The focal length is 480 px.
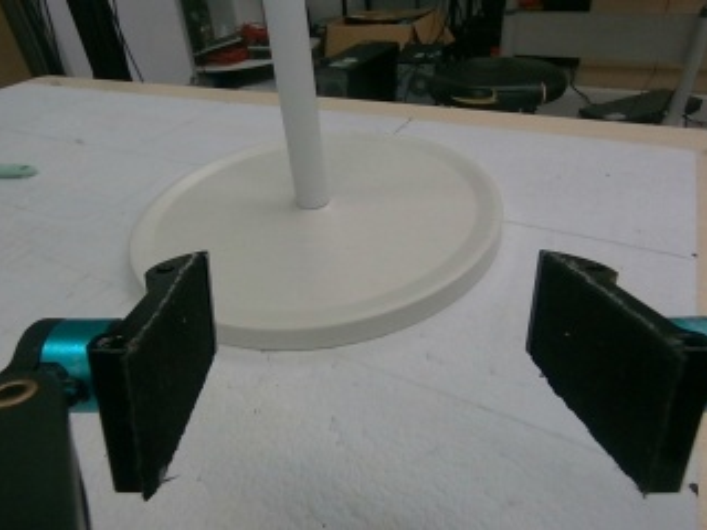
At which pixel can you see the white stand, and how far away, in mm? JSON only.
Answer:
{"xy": [339, 232], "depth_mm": 250}

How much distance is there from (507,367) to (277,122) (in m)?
0.318

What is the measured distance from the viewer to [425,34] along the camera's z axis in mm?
2436

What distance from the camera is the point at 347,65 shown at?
1.640 meters

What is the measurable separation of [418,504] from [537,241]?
155 millimetres

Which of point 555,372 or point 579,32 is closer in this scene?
point 555,372

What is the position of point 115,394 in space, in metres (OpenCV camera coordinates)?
(-0.033, 0.018, 0.065)

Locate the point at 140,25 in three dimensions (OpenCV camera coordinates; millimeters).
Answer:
(-1035, -1164, 2250)

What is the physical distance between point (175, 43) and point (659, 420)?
2870 mm

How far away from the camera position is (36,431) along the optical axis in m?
0.052

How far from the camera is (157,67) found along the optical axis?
2.406 meters

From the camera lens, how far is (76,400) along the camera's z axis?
0.224ft

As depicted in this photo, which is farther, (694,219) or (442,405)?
(694,219)

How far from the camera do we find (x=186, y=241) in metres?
0.254

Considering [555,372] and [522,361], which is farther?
[522,361]

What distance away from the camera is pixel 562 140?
0.352 m

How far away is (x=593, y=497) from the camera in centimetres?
14.5

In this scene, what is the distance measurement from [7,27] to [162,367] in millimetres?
2008
